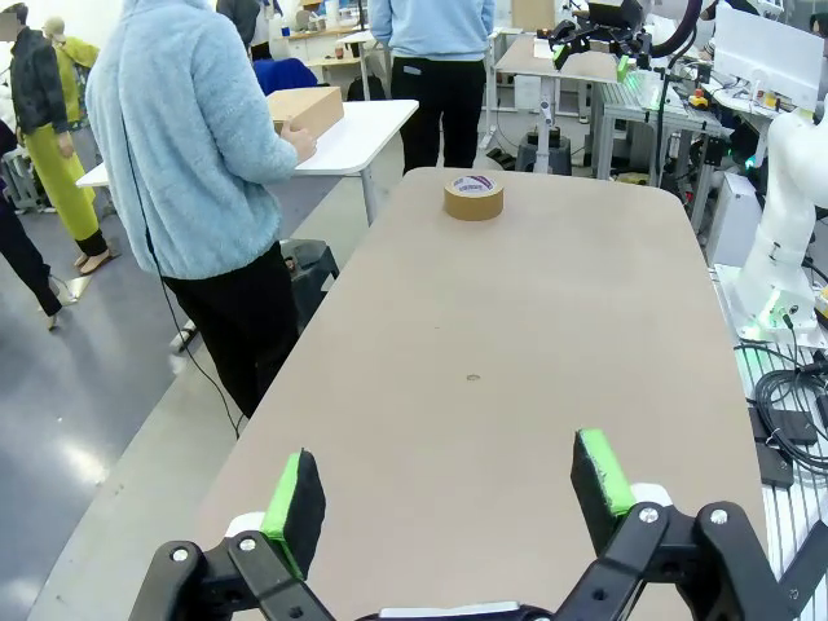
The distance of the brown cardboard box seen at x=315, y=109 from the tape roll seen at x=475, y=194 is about 27.2 inches.
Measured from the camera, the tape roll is 31.1 inches away.
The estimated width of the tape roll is 4.1 inches.
